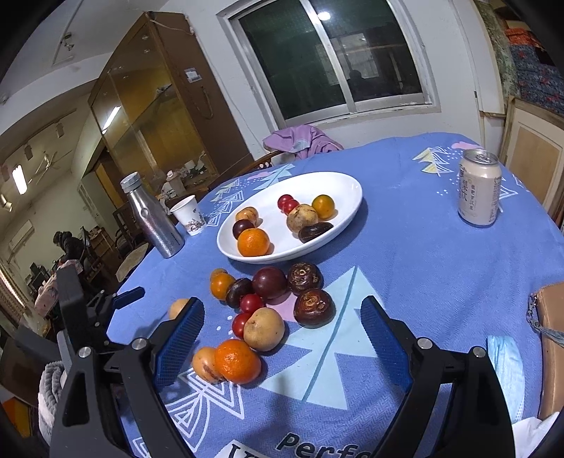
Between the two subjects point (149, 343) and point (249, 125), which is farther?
point (249, 125)

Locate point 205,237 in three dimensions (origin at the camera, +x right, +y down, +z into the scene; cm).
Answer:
(-18.0, -0.6, 47.8)

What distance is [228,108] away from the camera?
52.60 inches

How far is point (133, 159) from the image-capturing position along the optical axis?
1.470 metres

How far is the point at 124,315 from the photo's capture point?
1.132 feet

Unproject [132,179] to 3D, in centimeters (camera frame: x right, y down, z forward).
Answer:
(-33.2, -13.3, 37.9)

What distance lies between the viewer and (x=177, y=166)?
1.421m

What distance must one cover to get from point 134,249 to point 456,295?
7.499ft

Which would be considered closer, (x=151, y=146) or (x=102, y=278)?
(x=151, y=146)

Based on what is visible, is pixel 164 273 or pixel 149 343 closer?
pixel 149 343

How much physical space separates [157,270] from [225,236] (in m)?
0.216

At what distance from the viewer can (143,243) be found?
5.799 ft

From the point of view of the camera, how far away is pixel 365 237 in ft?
0.926

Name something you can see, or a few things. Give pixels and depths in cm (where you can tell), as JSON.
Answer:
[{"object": "brown bag", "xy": [552, 349]}, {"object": "white oval plate", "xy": [338, 180], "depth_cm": 38.5}, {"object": "potato-like fruit", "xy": [263, 328], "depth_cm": 18.8}, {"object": "drink can", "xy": [478, 192]}, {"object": "blue mask", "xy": [504, 363]}]

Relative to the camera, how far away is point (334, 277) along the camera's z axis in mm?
251

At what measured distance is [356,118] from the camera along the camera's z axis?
1.177 metres

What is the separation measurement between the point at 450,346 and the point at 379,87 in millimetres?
1493

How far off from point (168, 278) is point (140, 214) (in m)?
0.166
